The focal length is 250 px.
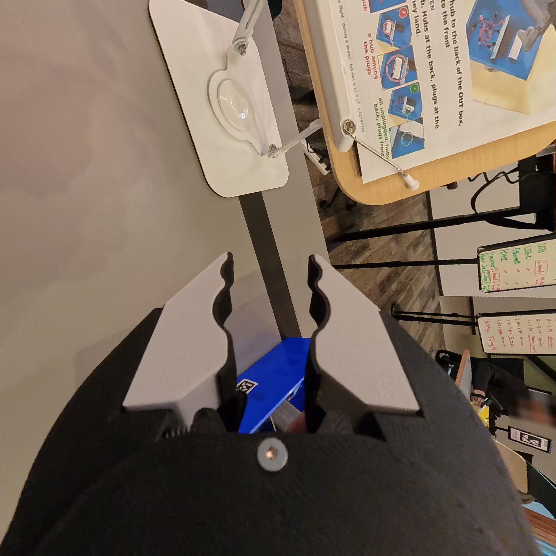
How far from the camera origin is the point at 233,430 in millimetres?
254

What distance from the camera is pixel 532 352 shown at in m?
1.207

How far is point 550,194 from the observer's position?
1.069 m

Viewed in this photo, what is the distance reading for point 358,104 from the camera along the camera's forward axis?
229 mm

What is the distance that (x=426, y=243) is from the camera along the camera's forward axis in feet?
12.915

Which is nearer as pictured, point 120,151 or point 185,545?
point 185,545

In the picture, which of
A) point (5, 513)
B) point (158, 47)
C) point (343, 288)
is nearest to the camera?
point (343, 288)

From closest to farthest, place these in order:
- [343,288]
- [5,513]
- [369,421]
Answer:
[369,421]
[343,288]
[5,513]

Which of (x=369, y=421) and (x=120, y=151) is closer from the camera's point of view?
(x=369, y=421)

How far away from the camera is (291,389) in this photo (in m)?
0.270

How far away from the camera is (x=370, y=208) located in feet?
8.352

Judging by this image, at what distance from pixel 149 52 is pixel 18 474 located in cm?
41.4

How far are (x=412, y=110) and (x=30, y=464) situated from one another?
443 mm

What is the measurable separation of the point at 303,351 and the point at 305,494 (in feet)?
1.021

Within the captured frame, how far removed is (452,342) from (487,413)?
310.2 centimetres

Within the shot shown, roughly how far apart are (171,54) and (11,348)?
337 millimetres

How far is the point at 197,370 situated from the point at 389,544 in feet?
0.171

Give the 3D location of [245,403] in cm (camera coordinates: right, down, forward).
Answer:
(-3.7, 14.0, 27.7)

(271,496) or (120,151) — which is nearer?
(271,496)

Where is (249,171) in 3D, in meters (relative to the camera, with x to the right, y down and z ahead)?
(-0.043, -0.154, 0.368)

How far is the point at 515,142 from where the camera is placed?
0.254 m

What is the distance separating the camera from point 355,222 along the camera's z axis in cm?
231.1

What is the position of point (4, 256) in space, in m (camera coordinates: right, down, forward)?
(-0.213, -0.016, 0.189)
